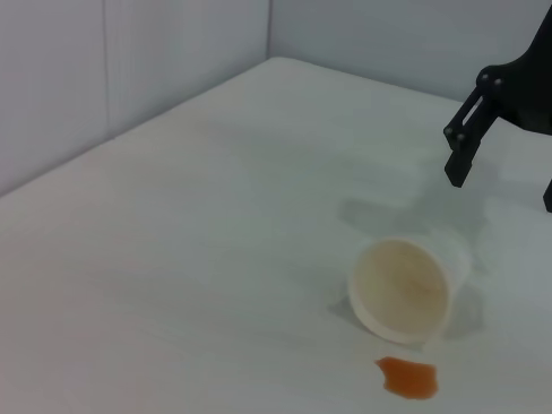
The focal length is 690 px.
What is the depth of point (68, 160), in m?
0.602
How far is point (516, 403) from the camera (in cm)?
42.4
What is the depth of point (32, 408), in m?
0.359
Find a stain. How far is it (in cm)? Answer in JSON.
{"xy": [411, 379], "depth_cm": 42.7}
